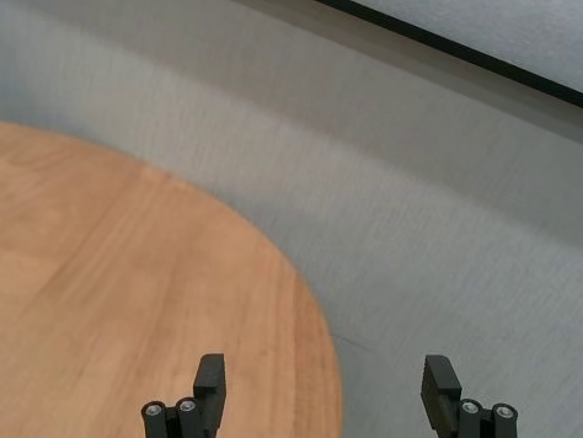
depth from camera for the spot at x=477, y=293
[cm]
55.0 centimetres
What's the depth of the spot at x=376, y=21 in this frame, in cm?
45.3 centimetres
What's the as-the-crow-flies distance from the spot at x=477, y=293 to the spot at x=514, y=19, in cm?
28.7 centimetres
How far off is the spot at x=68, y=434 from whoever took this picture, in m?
0.262 metres
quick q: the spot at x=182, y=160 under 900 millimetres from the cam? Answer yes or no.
yes
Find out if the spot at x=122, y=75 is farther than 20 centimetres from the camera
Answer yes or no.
yes
